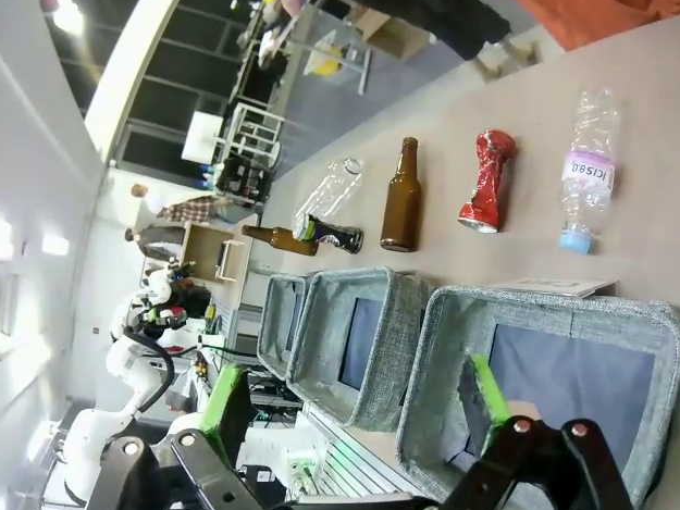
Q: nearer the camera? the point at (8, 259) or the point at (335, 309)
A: The point at (335, 309) is in front.
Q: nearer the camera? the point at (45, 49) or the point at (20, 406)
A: The point at (45, 49) is in front.
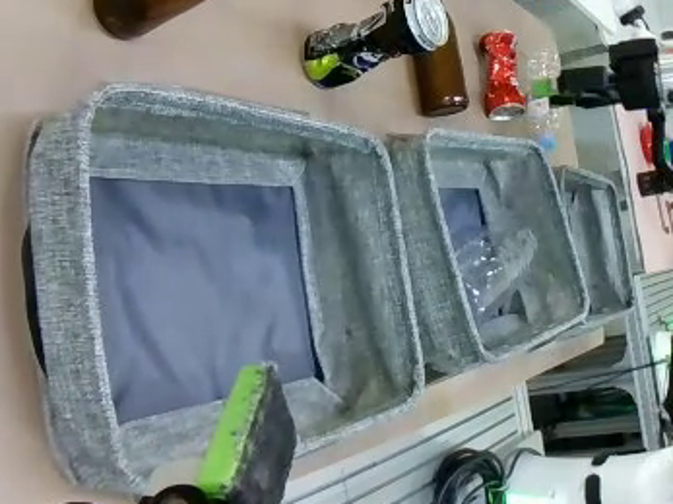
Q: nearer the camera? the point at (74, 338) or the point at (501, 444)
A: The point at (74, 338) is in front.
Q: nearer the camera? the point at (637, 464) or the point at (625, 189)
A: The point at (637, 464) is in front.
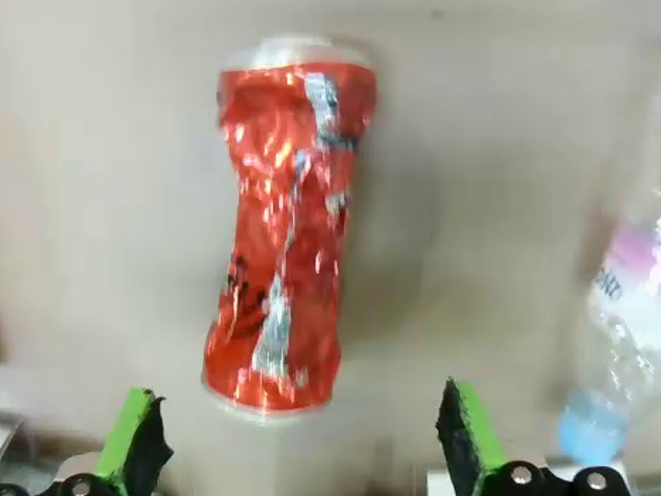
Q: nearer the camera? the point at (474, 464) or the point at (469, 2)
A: The point at (474, 464) is in front.
